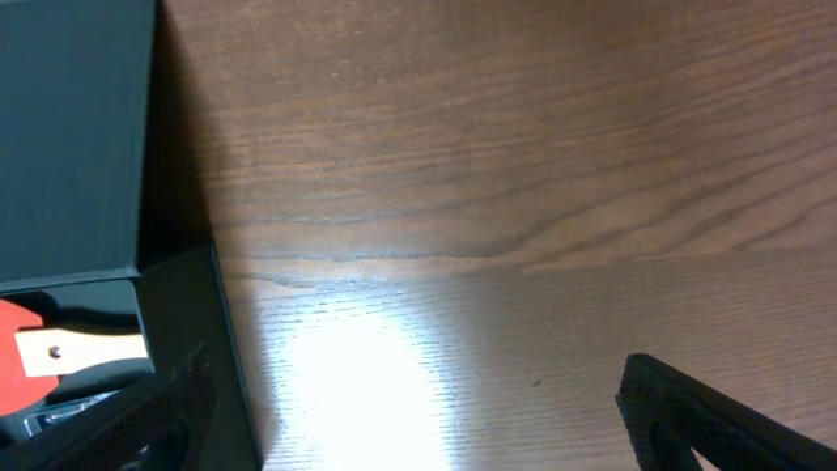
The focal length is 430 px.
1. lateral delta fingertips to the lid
left by 21 centimetres
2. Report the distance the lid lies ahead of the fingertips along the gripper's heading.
20 centimetres
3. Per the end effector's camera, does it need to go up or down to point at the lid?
up
